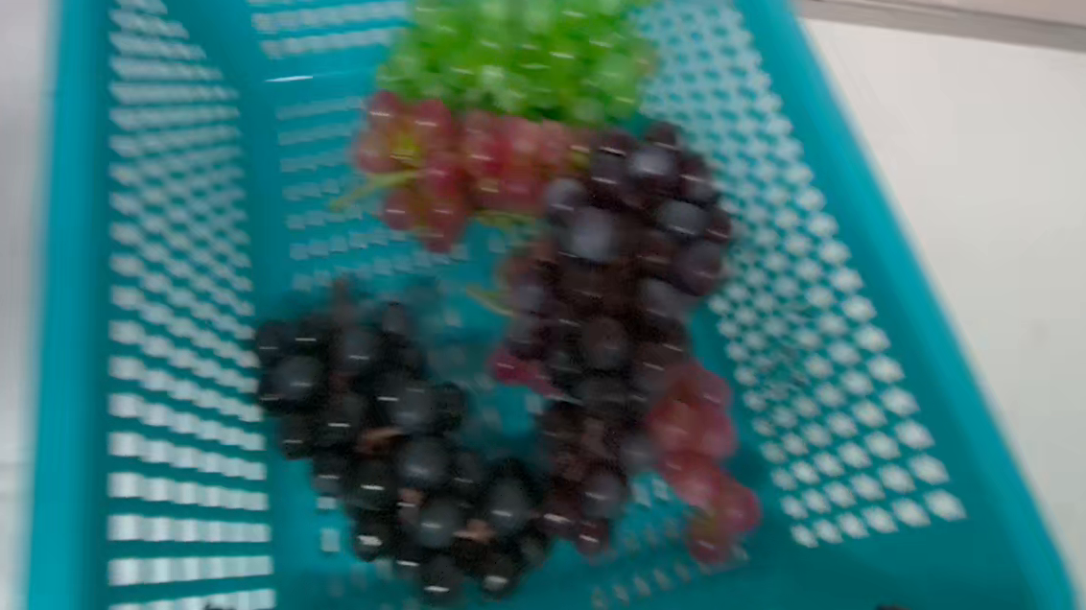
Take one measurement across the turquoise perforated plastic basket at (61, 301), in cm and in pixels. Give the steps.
Actual size ≈ 26.9 cm
Edges: (37, 331), (952, 331)
Size in pixels = 952 − 37 = 915 px
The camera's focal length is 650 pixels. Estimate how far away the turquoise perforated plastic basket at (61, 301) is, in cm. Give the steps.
Distance from the camera = focal length × actual size / size in pixels = 650 × 26.9 / 915 = 19.1 cm
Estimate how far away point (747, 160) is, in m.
0.274
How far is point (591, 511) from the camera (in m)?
0.235
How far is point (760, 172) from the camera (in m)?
0.266
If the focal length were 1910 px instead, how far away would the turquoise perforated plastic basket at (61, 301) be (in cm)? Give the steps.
Distance from the camera = focal length × actual size / size in pixels = 1910 × 26.9 / 915 = 56.2 cm
